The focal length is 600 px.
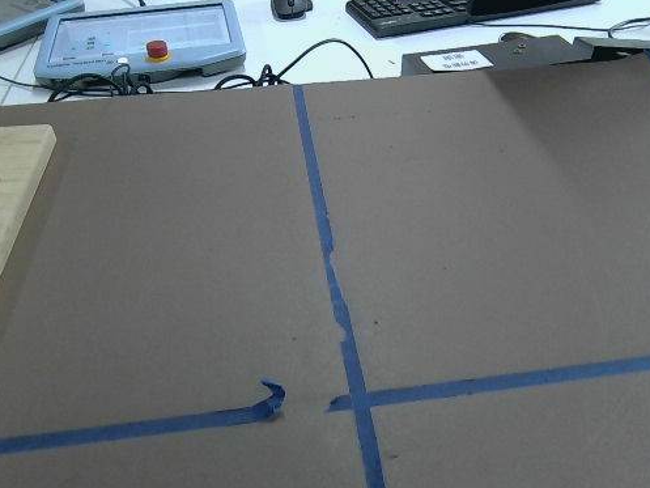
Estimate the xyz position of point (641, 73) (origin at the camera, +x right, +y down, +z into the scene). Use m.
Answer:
(0.346, -0.186, 0.660)

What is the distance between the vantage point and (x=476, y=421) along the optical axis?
341 mm

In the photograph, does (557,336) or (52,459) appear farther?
(557,336)

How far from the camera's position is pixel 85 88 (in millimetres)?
859

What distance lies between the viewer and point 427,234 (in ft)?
1.52

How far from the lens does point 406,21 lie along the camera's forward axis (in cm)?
99.2

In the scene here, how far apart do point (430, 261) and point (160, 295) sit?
0.638 feet

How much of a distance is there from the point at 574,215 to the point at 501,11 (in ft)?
1.12

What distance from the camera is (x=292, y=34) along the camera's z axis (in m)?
1.00

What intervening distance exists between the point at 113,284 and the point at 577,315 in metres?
0.32

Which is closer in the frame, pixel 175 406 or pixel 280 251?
pixel 175 406

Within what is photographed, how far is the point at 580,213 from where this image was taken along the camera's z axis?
48.1cm

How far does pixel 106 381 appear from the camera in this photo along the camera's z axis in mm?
365

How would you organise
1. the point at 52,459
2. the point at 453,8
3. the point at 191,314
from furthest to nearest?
the point at 453,8 → the point at 191,314 → the point at 52,459

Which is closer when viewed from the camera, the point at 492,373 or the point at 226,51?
the point at 492,373

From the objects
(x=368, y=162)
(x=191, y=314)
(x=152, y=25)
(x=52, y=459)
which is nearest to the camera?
(x=52, y=459)

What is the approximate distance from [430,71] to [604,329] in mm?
454

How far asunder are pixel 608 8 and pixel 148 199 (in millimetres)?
936

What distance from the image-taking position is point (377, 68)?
90.3 centimetres

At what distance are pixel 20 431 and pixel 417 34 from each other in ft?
2.80

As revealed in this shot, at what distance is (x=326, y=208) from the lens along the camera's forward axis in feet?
1.61

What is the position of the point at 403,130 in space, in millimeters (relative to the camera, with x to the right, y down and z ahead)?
(75, -109, 581)

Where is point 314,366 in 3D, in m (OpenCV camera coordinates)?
(-0.006, 0.076, 0.371)
